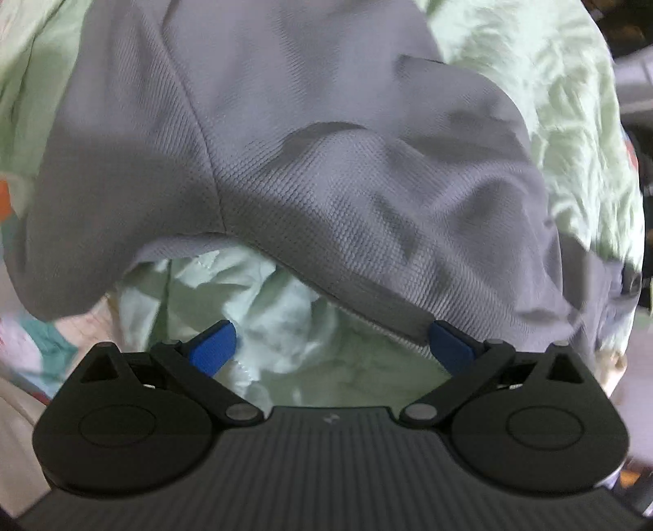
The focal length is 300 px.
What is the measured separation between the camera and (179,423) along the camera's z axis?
0.051 metres

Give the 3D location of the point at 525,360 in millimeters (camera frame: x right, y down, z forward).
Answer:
(62, 33, 78)

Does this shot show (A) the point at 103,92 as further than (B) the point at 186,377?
Yes

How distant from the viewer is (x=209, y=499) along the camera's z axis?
0.114 ft

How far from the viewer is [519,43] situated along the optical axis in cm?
26.9

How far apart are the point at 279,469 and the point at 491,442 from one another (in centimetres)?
4.0

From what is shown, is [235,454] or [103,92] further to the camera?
[103,92]

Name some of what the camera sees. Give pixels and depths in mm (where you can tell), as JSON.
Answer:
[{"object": "grey garment", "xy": [326, 172]}, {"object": "green bedding", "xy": [571, 135], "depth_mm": 332}]

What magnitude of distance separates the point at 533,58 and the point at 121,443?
1.743ft

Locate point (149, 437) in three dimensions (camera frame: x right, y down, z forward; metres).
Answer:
(-0.037, 0.036, 0.045)

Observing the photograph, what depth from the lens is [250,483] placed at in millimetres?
39

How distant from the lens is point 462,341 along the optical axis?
0.347 feet

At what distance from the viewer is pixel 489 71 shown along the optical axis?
0.256 m

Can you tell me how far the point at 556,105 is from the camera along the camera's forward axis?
1.102 ft

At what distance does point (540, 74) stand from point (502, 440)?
1.653 feet

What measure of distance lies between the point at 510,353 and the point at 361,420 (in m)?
0.057

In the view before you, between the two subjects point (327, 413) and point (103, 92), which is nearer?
point (327, 413)

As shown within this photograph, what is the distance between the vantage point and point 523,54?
0.276 metres
